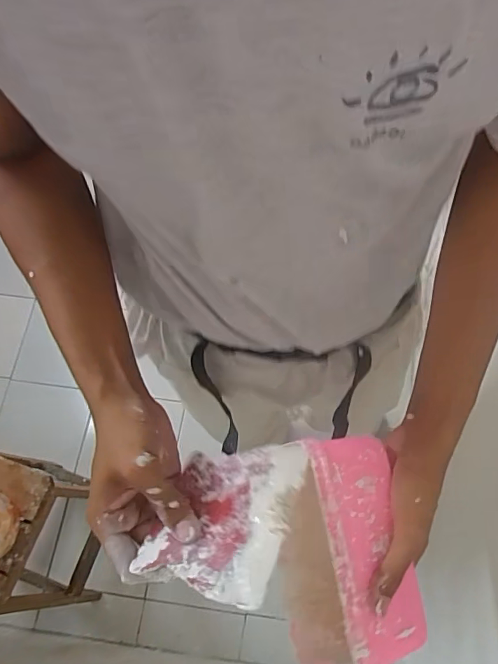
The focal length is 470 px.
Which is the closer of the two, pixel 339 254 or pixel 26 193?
pixel 339 254

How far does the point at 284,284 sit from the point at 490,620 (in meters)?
0.584

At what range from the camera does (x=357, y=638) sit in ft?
0.961

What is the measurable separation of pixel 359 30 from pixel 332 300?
0.216 m

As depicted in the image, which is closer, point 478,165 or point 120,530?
point 120,530

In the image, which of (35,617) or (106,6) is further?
(35,617)

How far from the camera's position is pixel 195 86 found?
0.785 feet

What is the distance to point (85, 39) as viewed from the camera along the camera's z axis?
231 millimetres

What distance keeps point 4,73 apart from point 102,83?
0.047m

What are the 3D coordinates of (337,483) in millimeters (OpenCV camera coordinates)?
(68, 116, 335)

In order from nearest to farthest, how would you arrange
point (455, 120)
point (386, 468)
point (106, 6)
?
point (106, 6) < point (455, 120) < point (386, 468)

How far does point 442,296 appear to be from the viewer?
0.399 metres

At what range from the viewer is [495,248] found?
0.377 meters

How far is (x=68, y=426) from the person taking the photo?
5.620 feet

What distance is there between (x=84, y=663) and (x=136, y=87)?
1.166 metres

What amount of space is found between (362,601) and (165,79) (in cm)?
33.6

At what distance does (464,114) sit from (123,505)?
328 millimetres

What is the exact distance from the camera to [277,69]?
232 millimetres

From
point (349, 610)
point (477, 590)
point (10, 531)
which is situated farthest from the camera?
point (10, 531)

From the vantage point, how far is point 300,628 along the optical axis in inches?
14.77

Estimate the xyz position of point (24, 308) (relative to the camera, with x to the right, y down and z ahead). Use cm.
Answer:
(-80.3, -5.8, 183.8)

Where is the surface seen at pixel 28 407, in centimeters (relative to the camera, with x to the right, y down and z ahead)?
(-72.7, 27.2, 163.0)

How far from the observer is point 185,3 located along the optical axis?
20.9cm
